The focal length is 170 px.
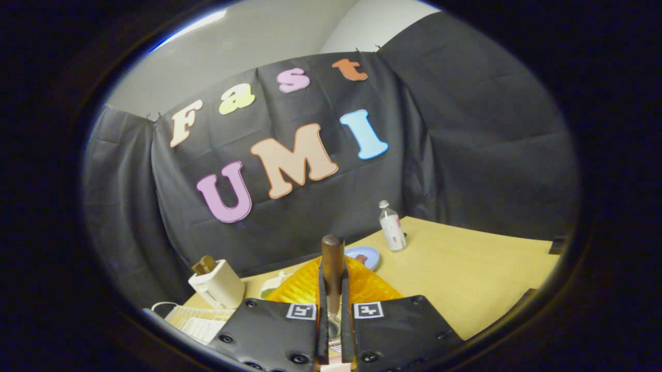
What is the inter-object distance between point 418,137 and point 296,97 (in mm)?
772

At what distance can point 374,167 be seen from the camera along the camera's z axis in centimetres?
89.4

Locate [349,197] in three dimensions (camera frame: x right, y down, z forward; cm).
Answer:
(7.5, 2.8, 88.7)

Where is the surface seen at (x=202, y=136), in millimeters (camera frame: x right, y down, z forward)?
(-736, -359, 670)

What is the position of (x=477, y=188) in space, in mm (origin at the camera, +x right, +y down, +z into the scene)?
(805, -30, 704)

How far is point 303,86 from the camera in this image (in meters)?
0.81

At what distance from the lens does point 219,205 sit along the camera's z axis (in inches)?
28.50

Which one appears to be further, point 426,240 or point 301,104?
point 301,104

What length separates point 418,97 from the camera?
0.82m

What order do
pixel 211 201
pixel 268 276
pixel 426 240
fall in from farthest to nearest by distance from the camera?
pixel 211 201
pixel 268 276
pixel 426 240

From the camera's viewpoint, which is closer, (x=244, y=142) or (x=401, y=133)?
(x=244, y=142)

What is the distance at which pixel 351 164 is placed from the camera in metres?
0.89

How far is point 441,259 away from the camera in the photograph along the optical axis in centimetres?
37.7

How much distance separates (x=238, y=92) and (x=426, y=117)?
1.18m

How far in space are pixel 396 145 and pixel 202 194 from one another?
1110mm

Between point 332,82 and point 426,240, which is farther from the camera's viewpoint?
point 332,82

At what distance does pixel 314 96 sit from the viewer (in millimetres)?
826

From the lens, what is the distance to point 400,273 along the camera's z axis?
1.315 ft

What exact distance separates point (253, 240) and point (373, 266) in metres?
0.64

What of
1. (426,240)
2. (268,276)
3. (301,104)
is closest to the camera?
(426,240)

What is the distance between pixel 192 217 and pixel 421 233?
1107mm

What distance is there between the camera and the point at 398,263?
45.1 centimetres

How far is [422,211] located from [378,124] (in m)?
0.64
